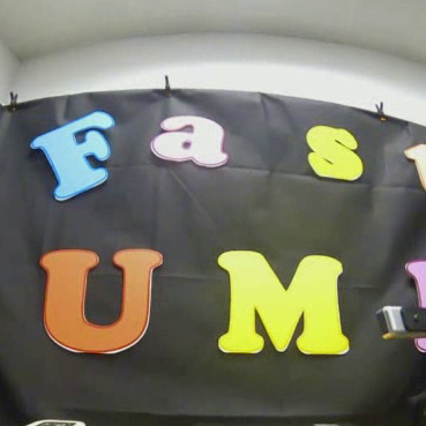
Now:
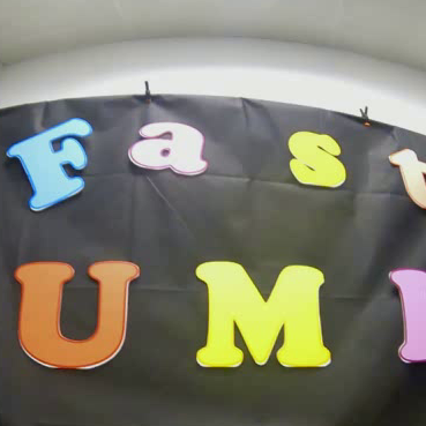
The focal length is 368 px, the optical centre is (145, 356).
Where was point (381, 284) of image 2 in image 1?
[398, 275]
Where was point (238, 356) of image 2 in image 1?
[259, 342]
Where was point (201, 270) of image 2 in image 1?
[223, 259]
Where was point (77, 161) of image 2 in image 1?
[101, 152]
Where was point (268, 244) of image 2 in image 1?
[288, 234]
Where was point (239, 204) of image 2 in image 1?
[259, 196]
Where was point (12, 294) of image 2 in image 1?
[37, 281]
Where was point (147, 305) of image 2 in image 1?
[170, 292]
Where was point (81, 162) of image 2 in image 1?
[104, 153]
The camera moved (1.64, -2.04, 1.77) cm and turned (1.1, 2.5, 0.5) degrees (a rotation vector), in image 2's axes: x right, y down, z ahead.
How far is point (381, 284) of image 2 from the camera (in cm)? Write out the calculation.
Match in image 1: (398, 275)
Lens distortion: too large to triangulate
Estimated depth ≈ 78.9 cm
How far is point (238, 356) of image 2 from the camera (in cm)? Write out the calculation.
Match in image 1: (259, 342)
Lens distortion: small
Corrected for the turn = (259, 342) rotated by (-1.1, -2.5, -0.5) degrees = (241, 348)
Shift in y = 348 - 356 = -8 px, too small to triangulate
Estimated depth ≈ 80.0 cm
